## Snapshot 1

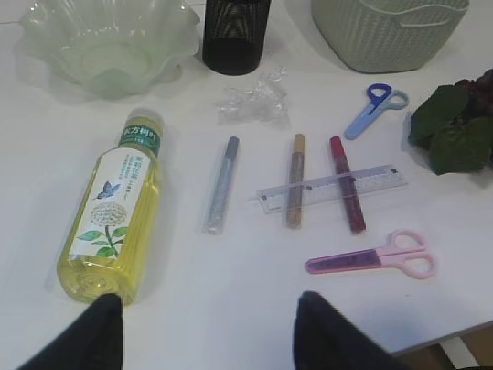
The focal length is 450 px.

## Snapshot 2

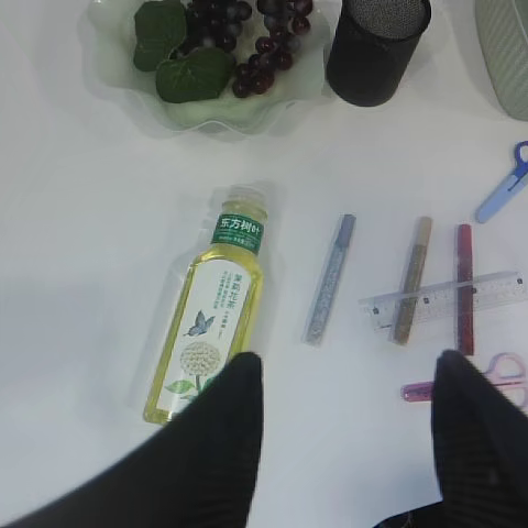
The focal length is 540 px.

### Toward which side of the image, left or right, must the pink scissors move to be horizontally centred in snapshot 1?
left

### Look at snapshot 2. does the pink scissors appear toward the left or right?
right

